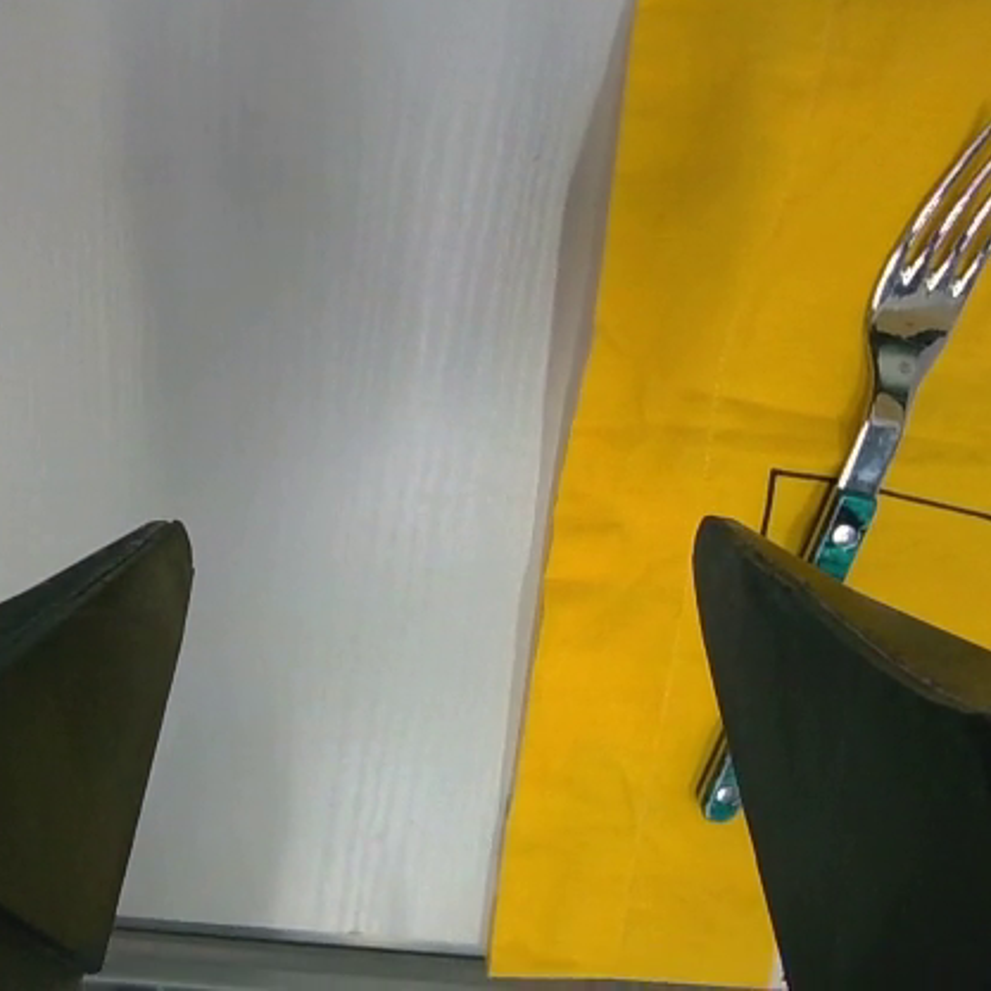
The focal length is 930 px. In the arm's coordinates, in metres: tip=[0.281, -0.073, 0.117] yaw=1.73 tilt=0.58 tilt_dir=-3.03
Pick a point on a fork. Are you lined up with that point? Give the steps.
Fork: at (935, 264)
Where the gripper would land: (432, 383)
Offset right in the image ≈ 0.129 m
Offset up in the image ≈ 0.031 m
Image right, in the arm's axes = (cos(yaw), sin(yaw)) = (cos(1.73), sin(1.73)) = (-0.159, 0.987)
Image up, in the arm's axes = (-sin(yaw), cos(yaw)) = (-0.987, -0.159)
Move = offset right × image right + offset up × image up = 0.129 × (-0.159, 0.987) + 0.031 × (-0.987, -0.159) = (-0.051, 0.122) m
New position = tip + move = (0.281, -0.073) + (-0.051, 0.122) = (0.230, 0.049) m
Distance to move = √((-0.051)² + 0.122²) = 0.132 m
Lined up (within 0.02 m)? 0.132 ≥ 0.02, so no
